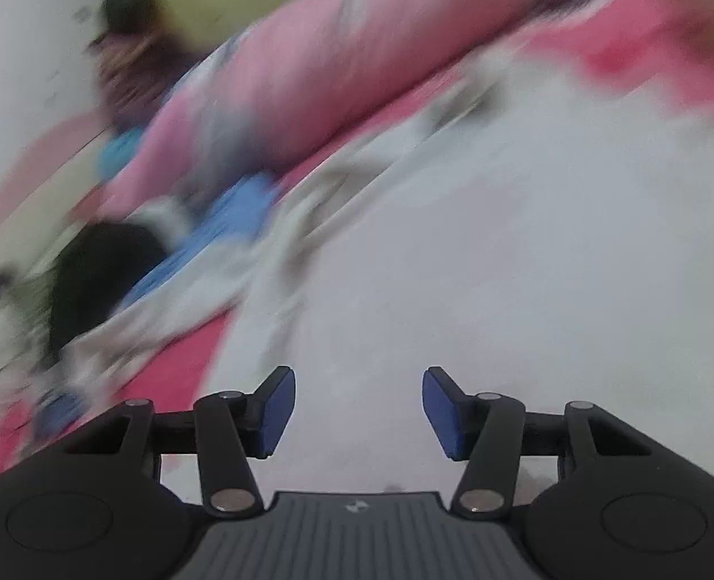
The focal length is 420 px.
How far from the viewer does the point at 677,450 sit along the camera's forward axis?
124 millimetres

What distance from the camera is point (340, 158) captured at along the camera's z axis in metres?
0.470

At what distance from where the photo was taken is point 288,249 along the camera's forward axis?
44.6 cm

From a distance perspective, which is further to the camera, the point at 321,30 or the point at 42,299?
the point at 42,299

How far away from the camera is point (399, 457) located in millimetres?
207

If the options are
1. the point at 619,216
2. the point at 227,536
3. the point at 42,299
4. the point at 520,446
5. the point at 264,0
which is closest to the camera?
the point at 227,536

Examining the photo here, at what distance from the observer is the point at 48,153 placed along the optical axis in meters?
1.228

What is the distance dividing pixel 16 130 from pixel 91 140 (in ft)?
1.115

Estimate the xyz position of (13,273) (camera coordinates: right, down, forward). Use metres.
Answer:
(-1.078, -0.044, 1.006)

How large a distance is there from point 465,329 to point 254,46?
2.200 feet

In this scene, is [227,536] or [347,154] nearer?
[227,536]

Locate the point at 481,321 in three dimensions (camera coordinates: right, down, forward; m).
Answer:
(0.073, 0.018, 0.241)

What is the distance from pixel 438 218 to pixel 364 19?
442 mm

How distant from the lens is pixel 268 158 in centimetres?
70.3

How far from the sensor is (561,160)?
306 mm

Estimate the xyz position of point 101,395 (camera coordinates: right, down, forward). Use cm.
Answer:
(-34.7, 14.5, 48.9)

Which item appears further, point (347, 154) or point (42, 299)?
point (42, 299)

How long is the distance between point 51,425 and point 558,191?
30.81 inches

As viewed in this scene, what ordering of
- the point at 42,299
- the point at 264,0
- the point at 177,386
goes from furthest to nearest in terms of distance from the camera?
the point at 264,0
the point at 42,299
the point at 177,386

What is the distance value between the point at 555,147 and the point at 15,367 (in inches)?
53.49

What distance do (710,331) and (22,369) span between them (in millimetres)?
1409

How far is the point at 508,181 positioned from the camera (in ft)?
1.090

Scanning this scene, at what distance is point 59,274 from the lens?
0.556m
